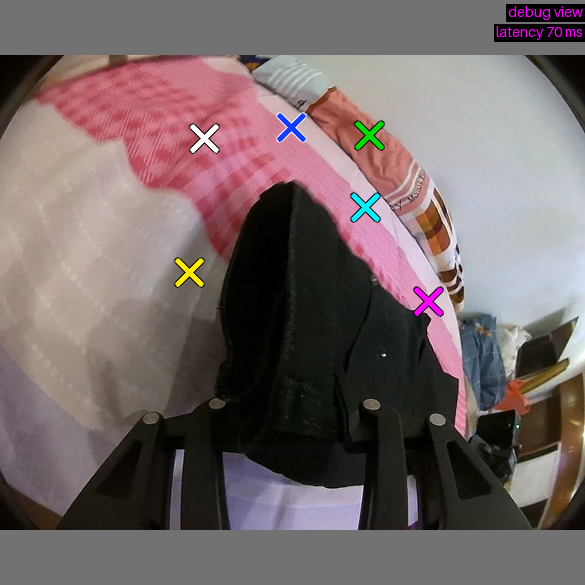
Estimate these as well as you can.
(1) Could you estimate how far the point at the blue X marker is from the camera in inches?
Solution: around 10.4 in
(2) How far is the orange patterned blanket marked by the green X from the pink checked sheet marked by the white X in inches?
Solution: around 16.1 in
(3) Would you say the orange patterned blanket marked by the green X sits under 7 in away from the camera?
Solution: no
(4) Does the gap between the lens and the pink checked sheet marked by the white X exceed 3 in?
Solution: yes
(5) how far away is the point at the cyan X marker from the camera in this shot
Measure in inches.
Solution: around 12.6 in
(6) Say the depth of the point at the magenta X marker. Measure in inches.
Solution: around 16.4 in
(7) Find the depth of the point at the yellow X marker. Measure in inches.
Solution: around 3.6 in
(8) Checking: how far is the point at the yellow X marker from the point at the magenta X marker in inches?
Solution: around 18.3 in
